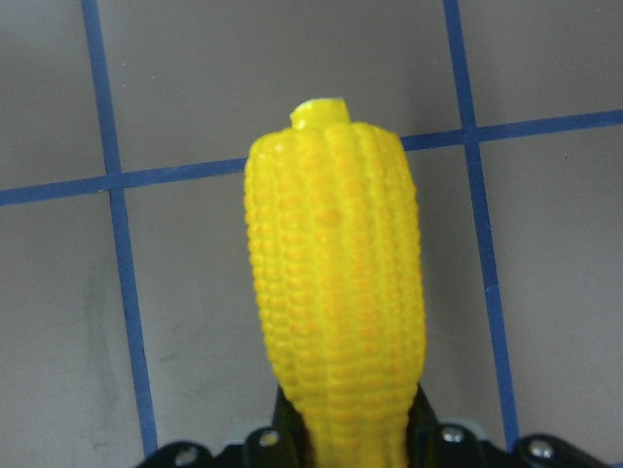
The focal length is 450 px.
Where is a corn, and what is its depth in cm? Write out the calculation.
Location: (332, 209)
Endpoints: (255, 290), (421, 279)
Size in pixels = √((421 − 255)² + (290 − 279)²) = 166 px
Real size ≈ 4.5 cm
Depth = focal length × real size ÷ size in pixels = 450 × 4.5 ÷ 166 = 12.2 cm
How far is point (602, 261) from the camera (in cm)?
29.8
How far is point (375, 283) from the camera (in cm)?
11.4
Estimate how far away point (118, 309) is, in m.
0.290
